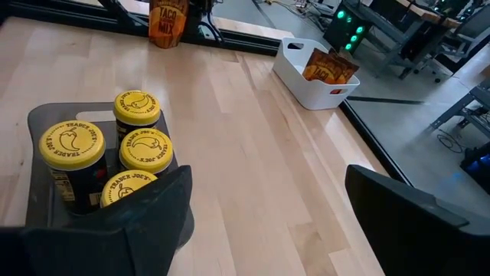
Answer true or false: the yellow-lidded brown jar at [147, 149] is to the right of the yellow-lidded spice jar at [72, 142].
true
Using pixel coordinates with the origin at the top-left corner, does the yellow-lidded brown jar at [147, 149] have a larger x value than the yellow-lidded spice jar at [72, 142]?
yes
